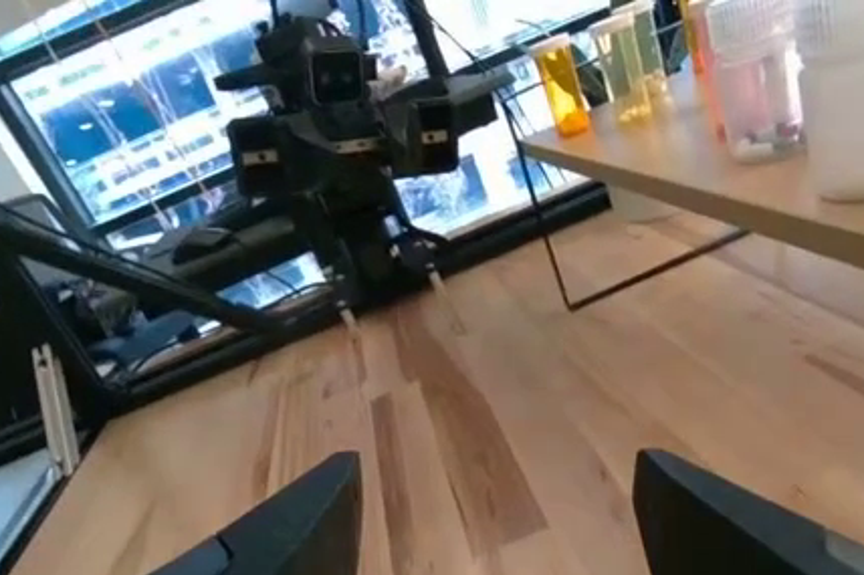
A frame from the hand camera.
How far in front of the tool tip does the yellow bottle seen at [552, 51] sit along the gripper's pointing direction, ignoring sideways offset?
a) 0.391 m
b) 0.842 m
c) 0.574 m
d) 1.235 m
a) 0.391 m

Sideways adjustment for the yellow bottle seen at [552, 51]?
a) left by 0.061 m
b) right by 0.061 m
b) right by 0.061 m

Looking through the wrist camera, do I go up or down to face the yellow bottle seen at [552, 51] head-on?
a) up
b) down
a) up

